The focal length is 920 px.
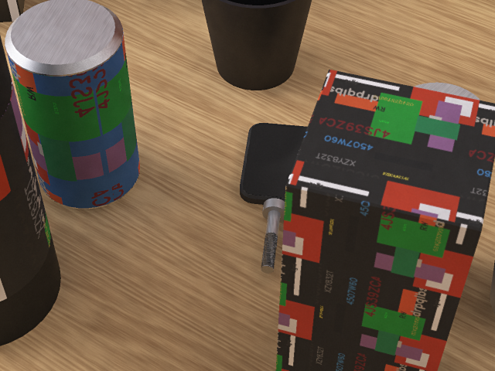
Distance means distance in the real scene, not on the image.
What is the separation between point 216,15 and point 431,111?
0.894 ft

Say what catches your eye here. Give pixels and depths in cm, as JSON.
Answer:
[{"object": "can", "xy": [76, 100], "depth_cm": 51.4}]

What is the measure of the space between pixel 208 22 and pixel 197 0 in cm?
10.5

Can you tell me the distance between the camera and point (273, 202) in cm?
57.4

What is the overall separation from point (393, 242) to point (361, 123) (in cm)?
5.0

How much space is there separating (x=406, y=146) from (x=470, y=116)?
3.2cm

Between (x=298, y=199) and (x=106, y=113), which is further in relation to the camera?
(x=106, y=113)

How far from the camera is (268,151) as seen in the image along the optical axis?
2.007ft

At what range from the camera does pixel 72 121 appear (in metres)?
0.525

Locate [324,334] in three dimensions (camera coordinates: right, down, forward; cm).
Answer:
(3.4, 6.7, 41.3)

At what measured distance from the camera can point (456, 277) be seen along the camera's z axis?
35.5 centimetres

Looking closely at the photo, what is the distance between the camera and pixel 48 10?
52.8cm

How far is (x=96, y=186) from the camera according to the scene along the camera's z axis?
0.570 metres

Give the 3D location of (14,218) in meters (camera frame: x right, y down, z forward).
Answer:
(-0.118, 0.017, 0.465)

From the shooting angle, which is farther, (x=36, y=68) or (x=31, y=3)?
(x=31, y=3)

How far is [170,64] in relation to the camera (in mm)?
680

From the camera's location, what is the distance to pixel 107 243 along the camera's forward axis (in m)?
0.571

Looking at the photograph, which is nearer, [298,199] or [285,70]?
[298,199]
